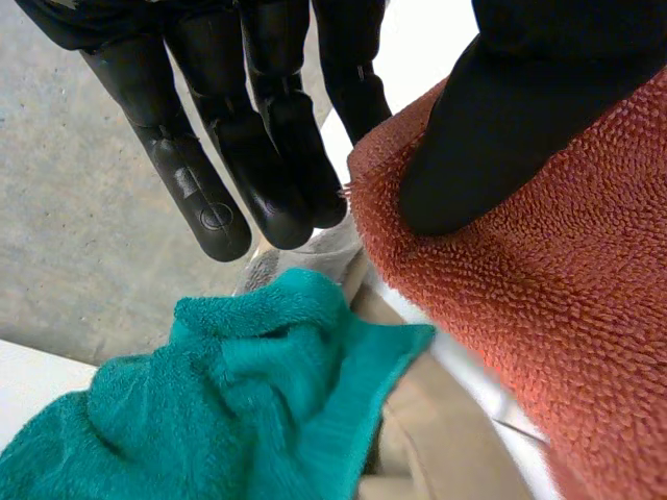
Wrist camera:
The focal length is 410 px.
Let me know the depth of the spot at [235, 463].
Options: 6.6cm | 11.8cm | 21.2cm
21.2cm
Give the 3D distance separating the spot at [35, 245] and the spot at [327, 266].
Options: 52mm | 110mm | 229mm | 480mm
480mm
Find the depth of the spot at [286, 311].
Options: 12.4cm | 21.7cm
21.7cm
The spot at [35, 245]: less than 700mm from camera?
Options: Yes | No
Yes
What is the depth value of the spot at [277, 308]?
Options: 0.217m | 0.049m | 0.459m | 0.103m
0.217m
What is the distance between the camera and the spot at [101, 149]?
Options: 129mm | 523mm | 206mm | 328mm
523mm
